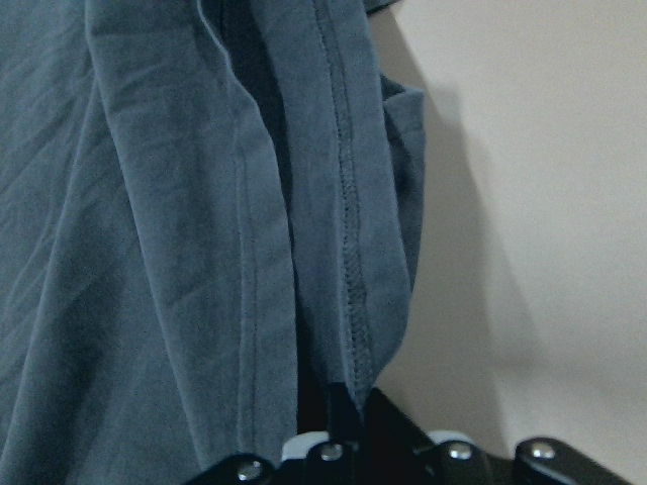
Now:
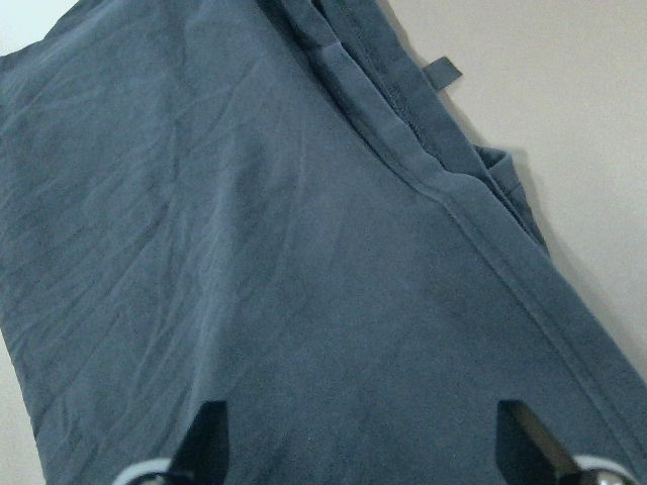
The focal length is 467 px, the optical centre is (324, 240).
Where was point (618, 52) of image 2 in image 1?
out of view
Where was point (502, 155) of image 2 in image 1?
moved
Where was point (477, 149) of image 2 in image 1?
moved
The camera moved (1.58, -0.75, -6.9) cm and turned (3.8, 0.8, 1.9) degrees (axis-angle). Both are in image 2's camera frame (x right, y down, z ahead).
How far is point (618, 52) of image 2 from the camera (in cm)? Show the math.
Match in image 1: out of view, so can't triangulate
Estimated depth: about 22.7 cm
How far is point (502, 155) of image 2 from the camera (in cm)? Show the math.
Match in image 1: it moved, so can't triangulate
Estimated depth: about 22.8 cm
